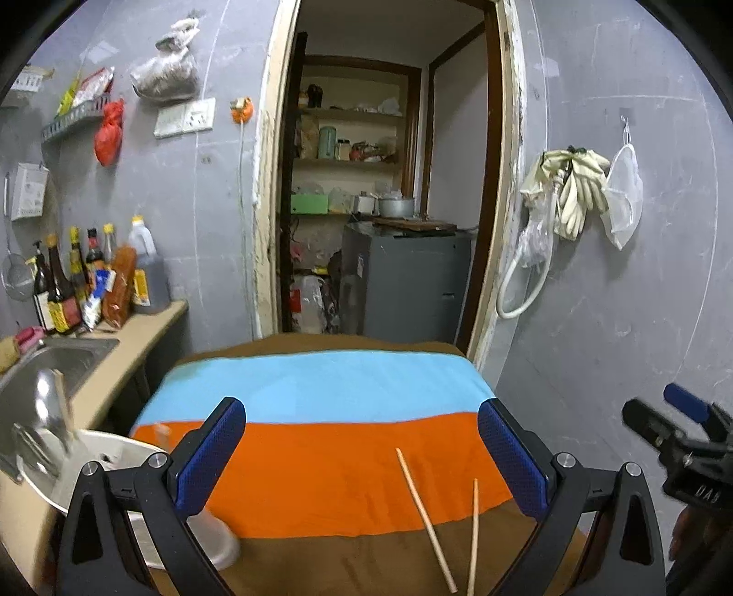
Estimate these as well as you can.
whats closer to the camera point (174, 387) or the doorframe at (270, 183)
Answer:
That would be point (174, 387).
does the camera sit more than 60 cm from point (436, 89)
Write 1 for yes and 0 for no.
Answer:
1
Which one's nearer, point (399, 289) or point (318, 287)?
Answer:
Point (399, 289) is nearer.
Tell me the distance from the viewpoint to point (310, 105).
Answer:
148.7 cm, roughly.
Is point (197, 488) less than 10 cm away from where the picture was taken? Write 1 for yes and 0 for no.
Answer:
1
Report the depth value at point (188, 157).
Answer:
Point (188, 157) sits about 52.2 cm away.
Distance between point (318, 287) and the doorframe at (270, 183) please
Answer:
Around 109.4 cm, point to point.
